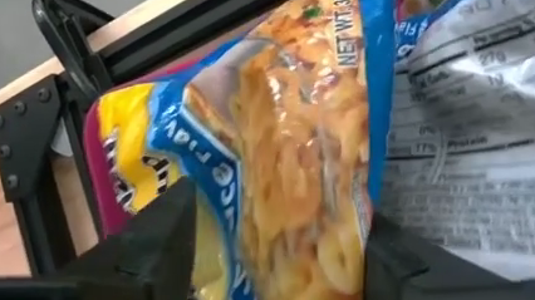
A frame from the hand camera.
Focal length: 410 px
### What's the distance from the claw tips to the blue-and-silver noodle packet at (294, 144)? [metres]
~0.038 m

